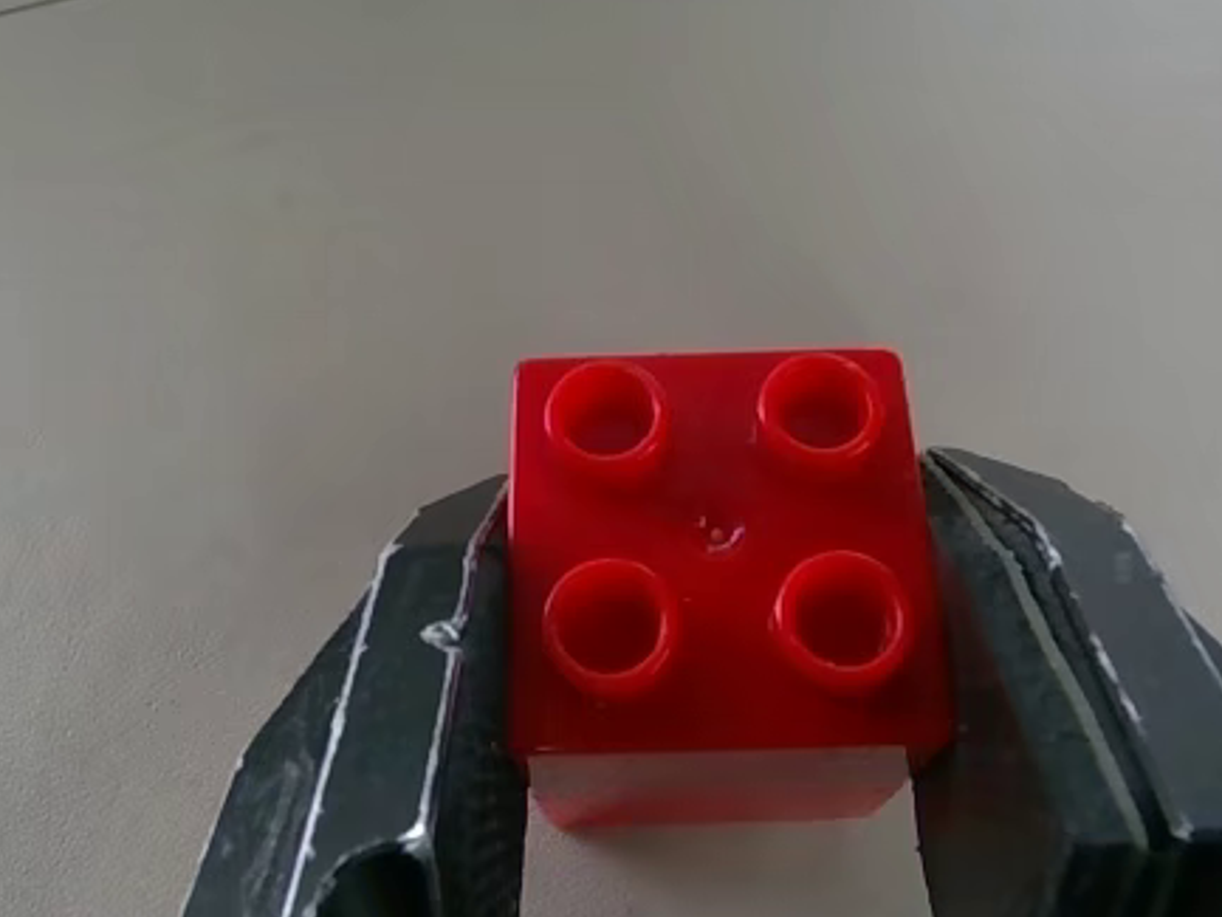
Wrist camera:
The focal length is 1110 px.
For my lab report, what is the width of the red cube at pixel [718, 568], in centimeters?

3.0 centimeters

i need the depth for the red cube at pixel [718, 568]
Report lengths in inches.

3.1 inches

